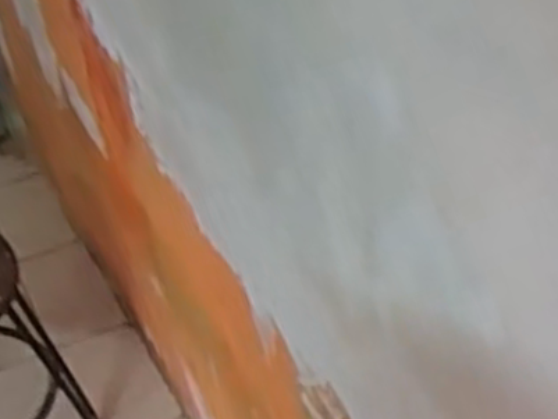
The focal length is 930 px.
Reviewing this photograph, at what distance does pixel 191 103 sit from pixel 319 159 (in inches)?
9.49

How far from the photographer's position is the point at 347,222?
30.34 inches

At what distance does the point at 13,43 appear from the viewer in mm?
2126

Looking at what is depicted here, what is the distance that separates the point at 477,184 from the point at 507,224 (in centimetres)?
3.0

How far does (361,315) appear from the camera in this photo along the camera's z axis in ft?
2.53

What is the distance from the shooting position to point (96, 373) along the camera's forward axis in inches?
78.16

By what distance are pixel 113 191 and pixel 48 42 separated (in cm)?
30.2

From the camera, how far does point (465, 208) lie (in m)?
0.52

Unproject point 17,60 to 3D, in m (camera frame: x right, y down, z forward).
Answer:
(-0.526, -0.304, 2.133)

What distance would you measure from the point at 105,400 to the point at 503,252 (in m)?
1.49

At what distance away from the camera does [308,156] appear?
29.92 inches

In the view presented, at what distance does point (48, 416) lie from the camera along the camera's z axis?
166.2 centimetres

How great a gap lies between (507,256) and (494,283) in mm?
29

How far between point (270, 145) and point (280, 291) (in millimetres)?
179

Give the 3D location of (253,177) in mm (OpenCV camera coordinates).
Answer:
(-19, -27, 837)

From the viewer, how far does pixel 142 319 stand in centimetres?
180.1

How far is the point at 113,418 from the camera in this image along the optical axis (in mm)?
1749

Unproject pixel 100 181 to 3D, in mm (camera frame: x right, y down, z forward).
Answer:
(-325, -49, 1886)
